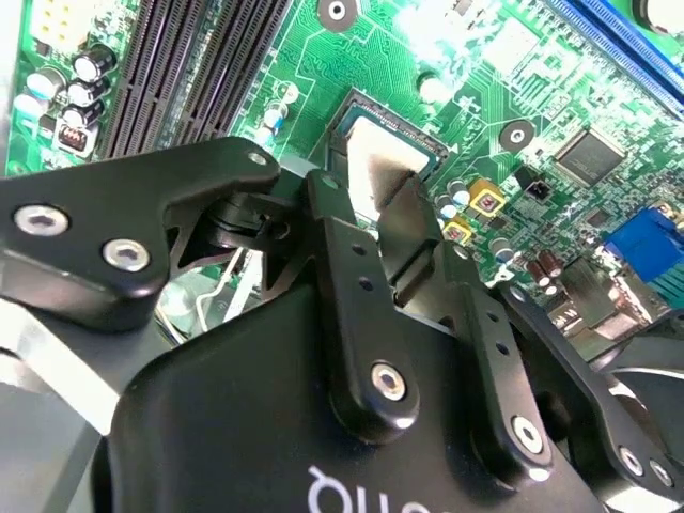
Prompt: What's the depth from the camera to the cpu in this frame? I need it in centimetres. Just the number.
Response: 15.2

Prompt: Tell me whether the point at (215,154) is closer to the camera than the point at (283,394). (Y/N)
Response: N

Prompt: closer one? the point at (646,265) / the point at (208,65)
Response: point at (208,65)

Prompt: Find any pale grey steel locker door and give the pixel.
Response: Can't see any pale grey steel locker door

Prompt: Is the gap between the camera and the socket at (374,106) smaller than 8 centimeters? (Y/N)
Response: N

